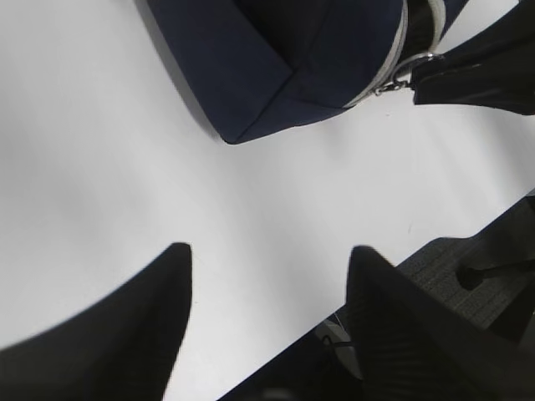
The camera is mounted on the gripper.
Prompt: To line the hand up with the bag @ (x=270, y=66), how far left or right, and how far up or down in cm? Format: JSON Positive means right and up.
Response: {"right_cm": -0.1, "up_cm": 5.1}

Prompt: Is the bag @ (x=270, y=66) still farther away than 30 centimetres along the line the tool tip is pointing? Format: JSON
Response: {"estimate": false}

